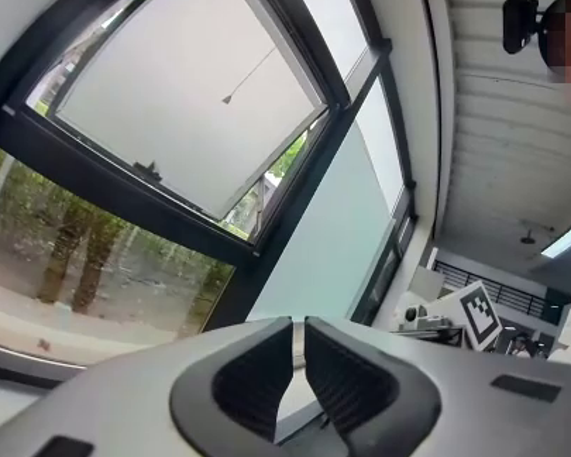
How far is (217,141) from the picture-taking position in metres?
0.821

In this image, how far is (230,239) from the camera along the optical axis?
70.7 centimetres

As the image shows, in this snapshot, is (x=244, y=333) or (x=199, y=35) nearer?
(x=244, y=333)

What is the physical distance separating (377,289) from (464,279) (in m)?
2.799

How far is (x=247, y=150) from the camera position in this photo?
0.913 metres

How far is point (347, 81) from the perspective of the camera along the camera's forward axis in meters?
0.975

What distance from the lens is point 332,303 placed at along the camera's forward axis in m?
1.765

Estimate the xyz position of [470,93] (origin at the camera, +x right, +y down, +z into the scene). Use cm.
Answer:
(150.7, -109.8, 119.7)

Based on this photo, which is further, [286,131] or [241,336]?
[286,131]

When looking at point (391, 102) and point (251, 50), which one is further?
point (391, 102)

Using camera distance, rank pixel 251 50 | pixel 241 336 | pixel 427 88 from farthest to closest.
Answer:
pixel 427 88, pixel 251 50, pixel 241 336

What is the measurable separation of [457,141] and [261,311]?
7.834ft

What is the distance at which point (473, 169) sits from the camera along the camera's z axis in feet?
6.136

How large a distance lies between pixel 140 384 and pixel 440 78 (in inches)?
74.87

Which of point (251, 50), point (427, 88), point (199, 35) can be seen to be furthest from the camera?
point (427, 88)

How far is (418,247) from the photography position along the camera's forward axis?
112.53 inches

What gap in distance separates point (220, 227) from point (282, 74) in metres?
0.682

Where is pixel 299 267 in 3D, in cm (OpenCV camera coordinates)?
(8.1, 22.6, 122.7)

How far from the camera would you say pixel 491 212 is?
2233mm

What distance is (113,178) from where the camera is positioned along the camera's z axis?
0.410m

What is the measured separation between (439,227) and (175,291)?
3873 millimetres

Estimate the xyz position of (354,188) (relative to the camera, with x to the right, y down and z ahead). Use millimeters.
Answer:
(475, -277, 1404)

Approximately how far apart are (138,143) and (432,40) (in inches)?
65.92
